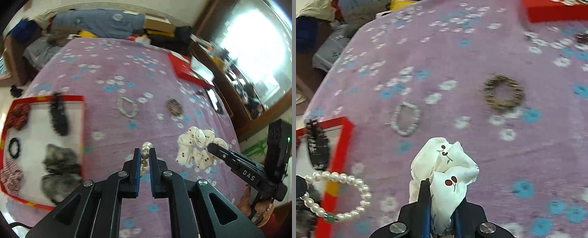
Query: What's the range from the camera to the white cherry-print scrunchie at (445, 170)? A rough figure will do.
Result: I'd say 0.12m.
Query: What's the range from the camera to the red box at (568, 6)? A rough figure will do.
Result: I'd say 0.31m.
Query: What's the range from the camera to the surface at (374, 101)? A rough figure will do.
Result: I'd say 0.40m.
Query: What's the range from the camera to the surface at (487, 149)? A rough figure will do.
Result: I'd say 0.26m.
